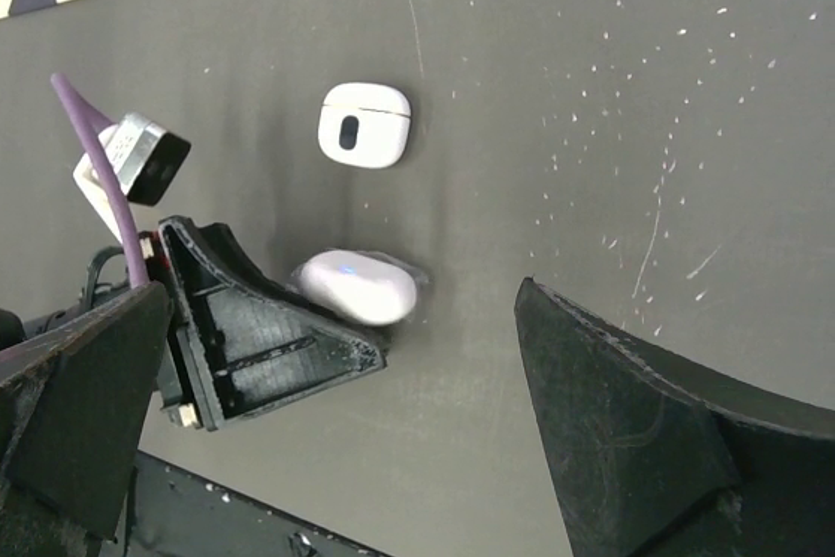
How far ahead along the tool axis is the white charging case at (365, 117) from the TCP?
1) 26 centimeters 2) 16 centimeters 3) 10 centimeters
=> 2)
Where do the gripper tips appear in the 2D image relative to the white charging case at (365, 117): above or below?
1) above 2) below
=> 2)
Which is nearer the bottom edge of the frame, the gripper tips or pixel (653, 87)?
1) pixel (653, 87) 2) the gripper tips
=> 2)
